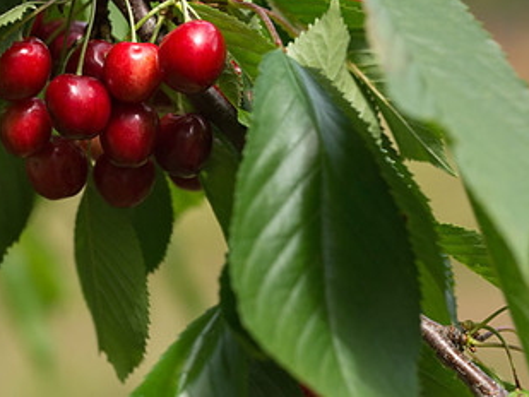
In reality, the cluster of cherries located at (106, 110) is 7.6 cm wide.
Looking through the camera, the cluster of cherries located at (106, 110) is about 50.7 cm away.
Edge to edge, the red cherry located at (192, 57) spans 2.2 cm.
